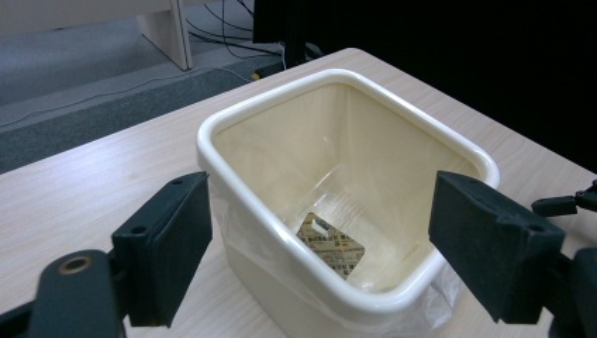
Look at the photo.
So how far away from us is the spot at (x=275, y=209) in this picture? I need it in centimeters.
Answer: 31 cm
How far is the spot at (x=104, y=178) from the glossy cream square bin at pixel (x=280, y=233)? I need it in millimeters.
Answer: 287 mm
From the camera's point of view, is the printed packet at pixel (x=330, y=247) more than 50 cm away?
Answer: nope
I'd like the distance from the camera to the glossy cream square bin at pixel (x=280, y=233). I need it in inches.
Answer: 6 in
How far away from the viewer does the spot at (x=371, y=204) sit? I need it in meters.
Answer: 0.32 m
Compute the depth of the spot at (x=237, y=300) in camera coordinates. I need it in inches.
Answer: 11 in
